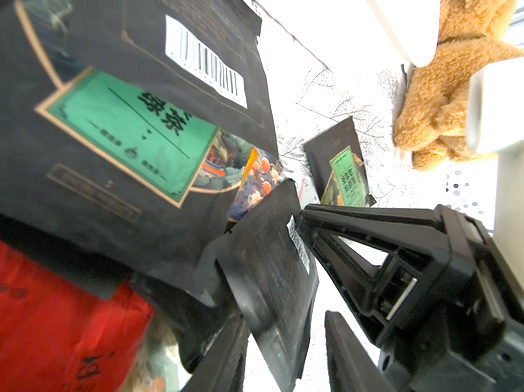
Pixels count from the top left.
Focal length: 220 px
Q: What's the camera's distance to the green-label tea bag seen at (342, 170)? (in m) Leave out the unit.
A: 0.189
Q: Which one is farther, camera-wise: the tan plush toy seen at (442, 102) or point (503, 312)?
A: tan plush toy seen at (442, 102)
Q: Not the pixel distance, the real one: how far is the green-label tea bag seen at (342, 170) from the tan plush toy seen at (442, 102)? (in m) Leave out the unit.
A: 0.170
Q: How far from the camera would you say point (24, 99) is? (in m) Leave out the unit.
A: 0.057
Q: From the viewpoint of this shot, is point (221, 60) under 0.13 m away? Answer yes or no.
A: yes
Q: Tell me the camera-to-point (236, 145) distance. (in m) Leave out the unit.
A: 0.101
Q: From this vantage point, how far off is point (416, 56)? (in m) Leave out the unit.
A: 0.129
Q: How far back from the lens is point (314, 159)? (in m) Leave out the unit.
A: 0.167
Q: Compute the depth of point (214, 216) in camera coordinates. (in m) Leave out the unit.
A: 0.090
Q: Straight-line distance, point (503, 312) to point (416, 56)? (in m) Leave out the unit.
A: 0.135
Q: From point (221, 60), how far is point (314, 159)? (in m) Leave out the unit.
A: 0.094
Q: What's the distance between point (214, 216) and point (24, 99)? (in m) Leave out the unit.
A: 0.057
